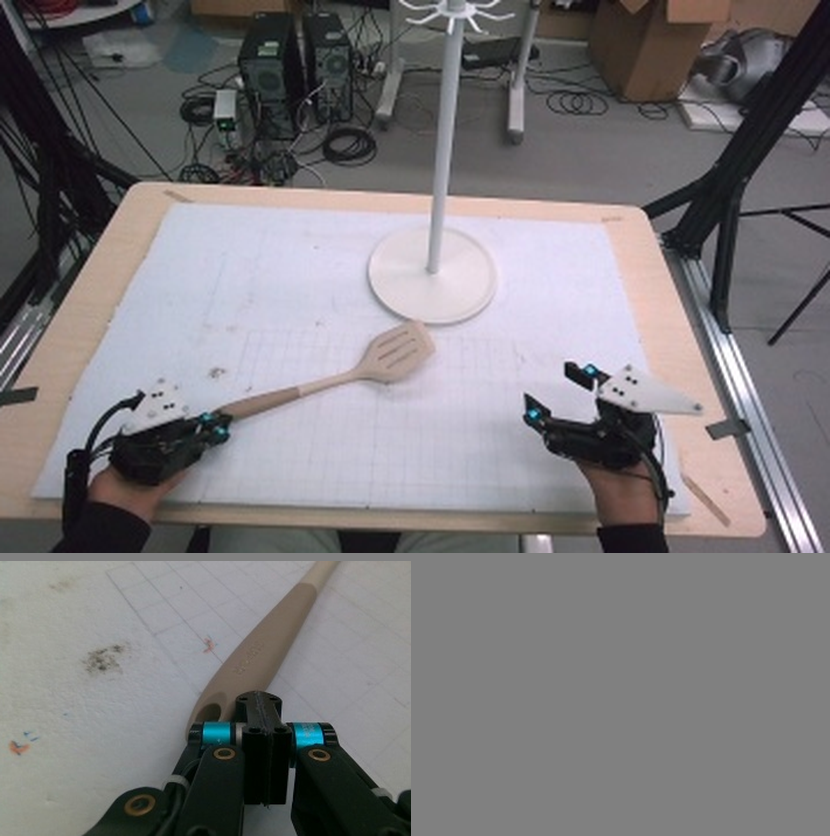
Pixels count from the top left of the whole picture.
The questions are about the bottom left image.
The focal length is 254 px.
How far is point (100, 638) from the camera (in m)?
0.14
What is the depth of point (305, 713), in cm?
12.2
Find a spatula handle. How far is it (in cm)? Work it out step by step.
Position in the image: (258, 656)
Edges: (250, 633), (282, 661)
Apparent size = sqrt((282 - 250)**2 + (661 - 633)**2) = 43 px
True size ~ 2.1 cm
Distance from the camera = focal length * true size / apparent size = 254 * 2.1 / 43 = 12.4 cm
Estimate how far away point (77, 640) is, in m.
0.14
